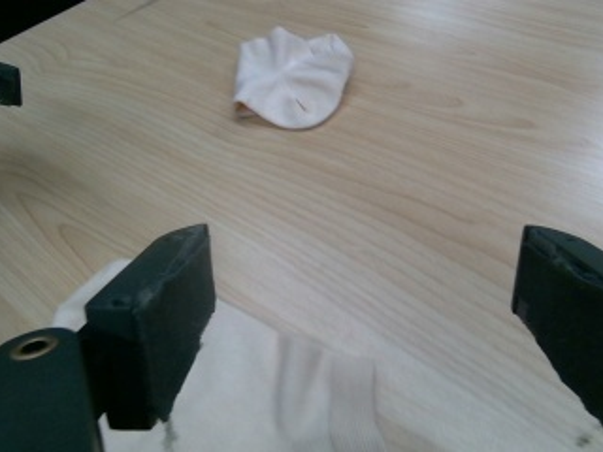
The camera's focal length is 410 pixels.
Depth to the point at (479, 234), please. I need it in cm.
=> 21.2 cm.
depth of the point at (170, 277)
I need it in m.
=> 0.076 m.
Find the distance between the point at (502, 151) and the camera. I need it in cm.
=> 24.6 cm.
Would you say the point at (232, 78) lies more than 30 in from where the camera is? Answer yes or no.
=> No.
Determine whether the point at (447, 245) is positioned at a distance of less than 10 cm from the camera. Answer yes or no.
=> No.
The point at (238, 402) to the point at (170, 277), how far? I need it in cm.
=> 12.1 cm.
